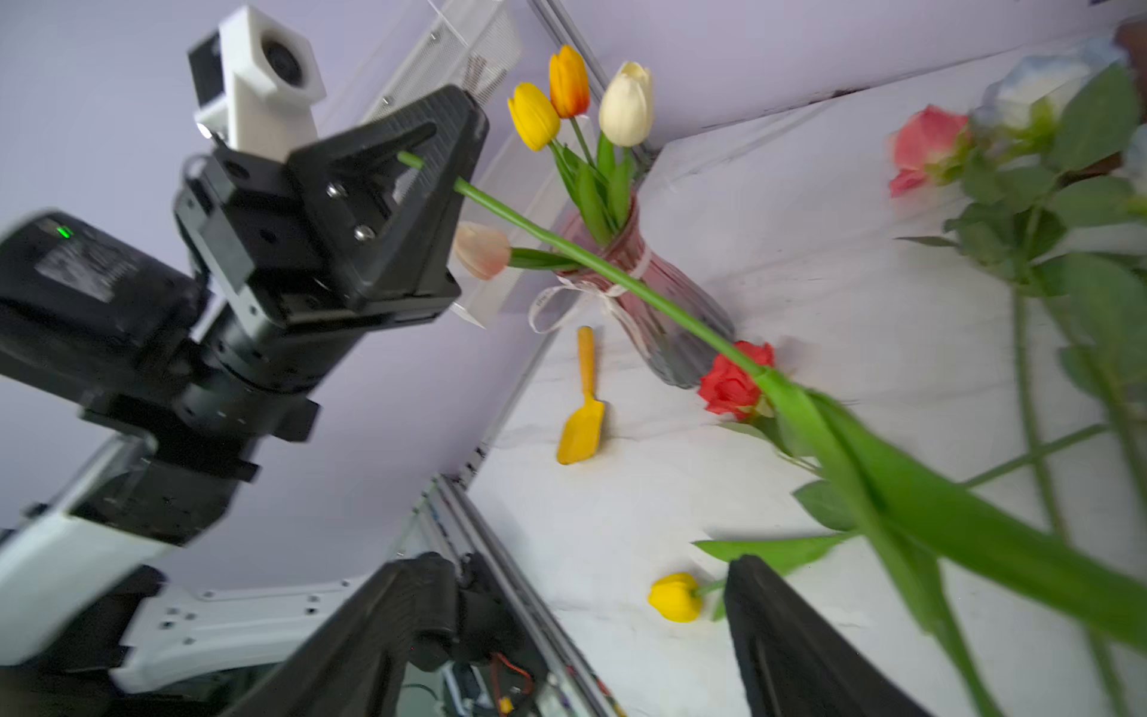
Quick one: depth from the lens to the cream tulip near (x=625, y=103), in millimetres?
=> 252 millimeters
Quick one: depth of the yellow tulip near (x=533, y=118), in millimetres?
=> 315 millimeters
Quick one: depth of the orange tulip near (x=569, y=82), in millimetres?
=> 311 millimeters
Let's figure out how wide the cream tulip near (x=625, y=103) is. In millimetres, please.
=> 35 millimeters
